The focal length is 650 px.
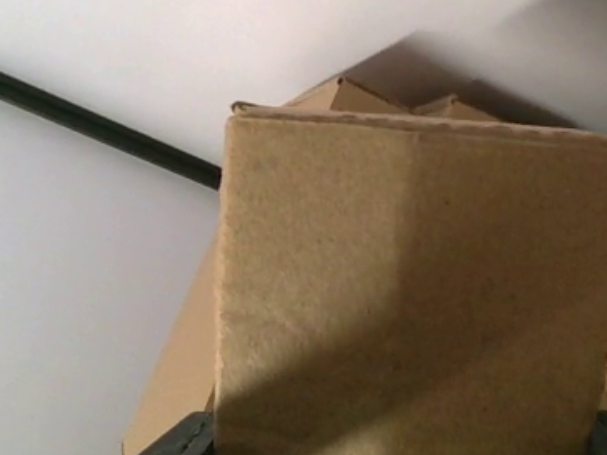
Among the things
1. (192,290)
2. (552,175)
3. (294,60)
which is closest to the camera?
(552,175)

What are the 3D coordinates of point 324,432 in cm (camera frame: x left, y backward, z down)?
(-0.3, -8.6, 2.7)

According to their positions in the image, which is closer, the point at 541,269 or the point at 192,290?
the point at 541,269

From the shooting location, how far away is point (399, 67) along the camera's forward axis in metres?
0.372

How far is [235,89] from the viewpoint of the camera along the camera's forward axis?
0.535 m

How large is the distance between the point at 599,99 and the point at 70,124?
71.3 centimetres

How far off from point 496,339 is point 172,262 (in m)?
0.870

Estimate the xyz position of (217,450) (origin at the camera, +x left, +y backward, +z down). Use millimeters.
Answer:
(11, -89, 30)

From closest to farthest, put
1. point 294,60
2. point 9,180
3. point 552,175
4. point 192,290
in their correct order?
point 552,175, point 294,60, point 192,290, point 9,180

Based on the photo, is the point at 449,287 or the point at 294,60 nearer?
the point at 449,287

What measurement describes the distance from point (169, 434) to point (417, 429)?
0.032m

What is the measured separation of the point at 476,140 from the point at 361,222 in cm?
1.7

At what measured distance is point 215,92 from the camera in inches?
22.45

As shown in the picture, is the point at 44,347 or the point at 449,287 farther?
the point at 44,347

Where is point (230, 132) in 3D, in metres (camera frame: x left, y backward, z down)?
(0.009, -0.083, -0.012)

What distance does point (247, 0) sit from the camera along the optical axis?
36.4 cm

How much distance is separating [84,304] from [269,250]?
33.94 inches

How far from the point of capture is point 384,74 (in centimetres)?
39.2

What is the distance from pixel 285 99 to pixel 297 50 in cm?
10.3

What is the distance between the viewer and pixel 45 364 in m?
0.880

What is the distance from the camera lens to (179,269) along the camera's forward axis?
92.9 cm

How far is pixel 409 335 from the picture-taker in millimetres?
82

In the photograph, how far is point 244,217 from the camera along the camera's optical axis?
0.083 meters
